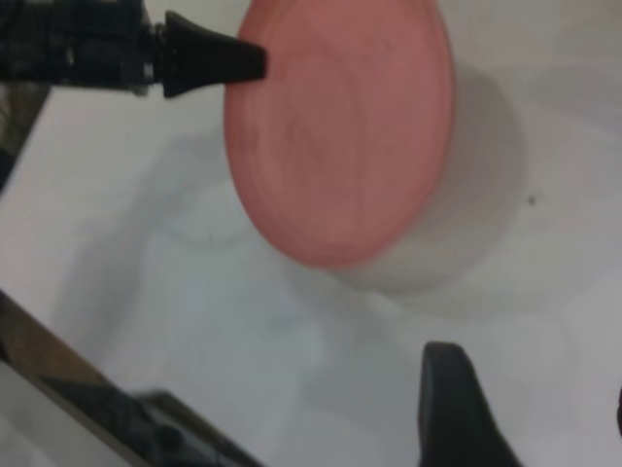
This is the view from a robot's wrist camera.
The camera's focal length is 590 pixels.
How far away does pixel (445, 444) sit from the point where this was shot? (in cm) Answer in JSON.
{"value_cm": 8.7}
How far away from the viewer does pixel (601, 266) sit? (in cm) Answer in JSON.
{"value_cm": 35.7}
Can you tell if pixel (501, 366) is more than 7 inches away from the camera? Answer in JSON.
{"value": true}
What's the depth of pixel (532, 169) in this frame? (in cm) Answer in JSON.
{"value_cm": 40.2}
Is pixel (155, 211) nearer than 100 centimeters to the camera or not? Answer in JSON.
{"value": true}
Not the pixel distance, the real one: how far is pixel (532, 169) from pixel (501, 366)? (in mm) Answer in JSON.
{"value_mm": 134}
